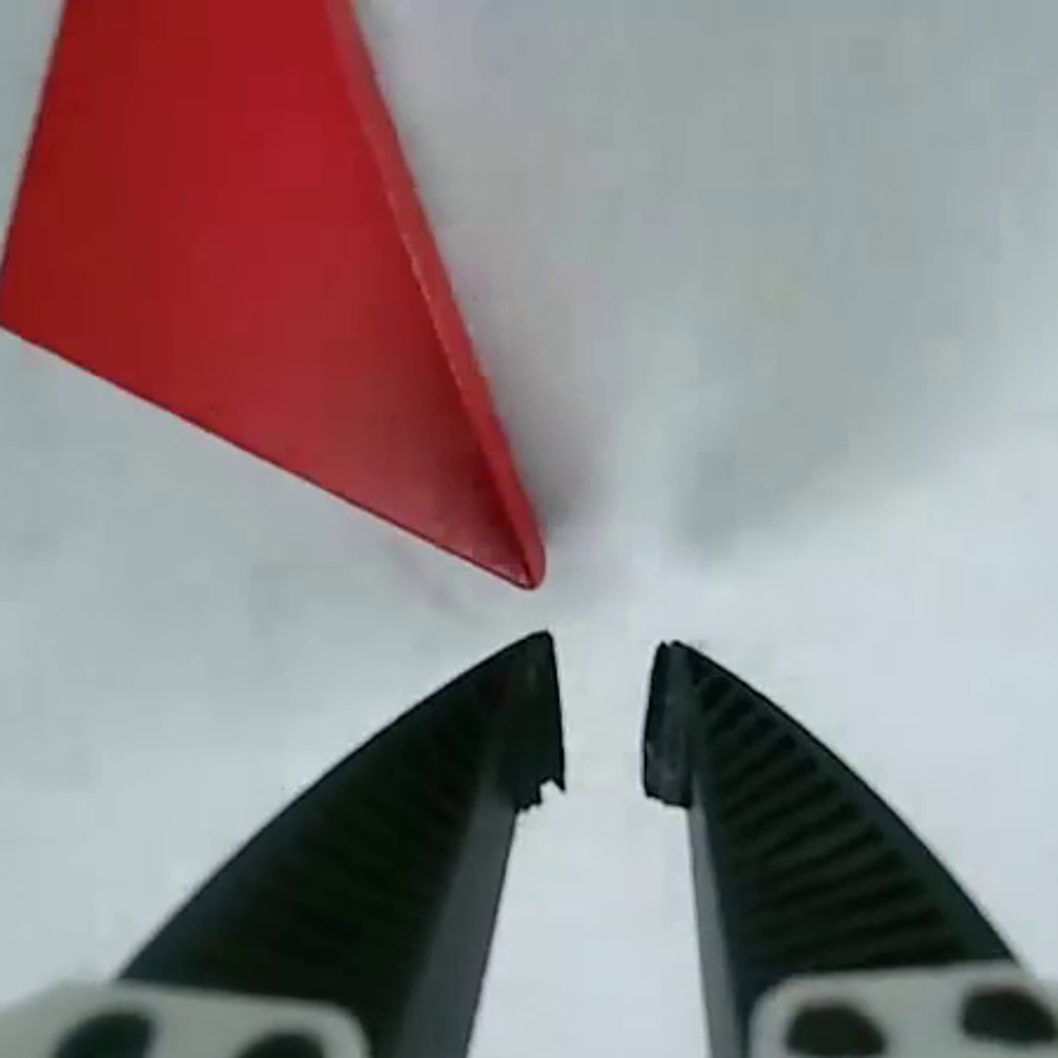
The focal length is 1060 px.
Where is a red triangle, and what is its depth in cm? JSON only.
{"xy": [226, 262], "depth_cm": 12.5}
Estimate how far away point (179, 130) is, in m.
0.120
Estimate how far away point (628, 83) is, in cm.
12.5
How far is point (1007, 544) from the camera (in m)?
0.146
